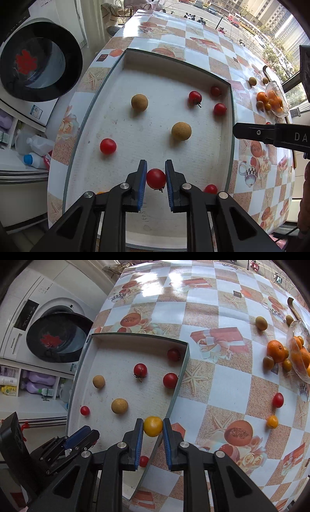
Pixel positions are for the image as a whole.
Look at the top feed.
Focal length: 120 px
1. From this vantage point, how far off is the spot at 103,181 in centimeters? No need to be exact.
14 centimeters
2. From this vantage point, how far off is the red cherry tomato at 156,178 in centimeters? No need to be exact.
11 centimeters
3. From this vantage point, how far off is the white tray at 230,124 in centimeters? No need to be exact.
17 centimeters
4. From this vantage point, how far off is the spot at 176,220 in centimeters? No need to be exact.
14 centimeters
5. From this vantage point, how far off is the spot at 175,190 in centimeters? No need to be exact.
8 centimeters
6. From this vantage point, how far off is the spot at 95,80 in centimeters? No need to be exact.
19 centimeters
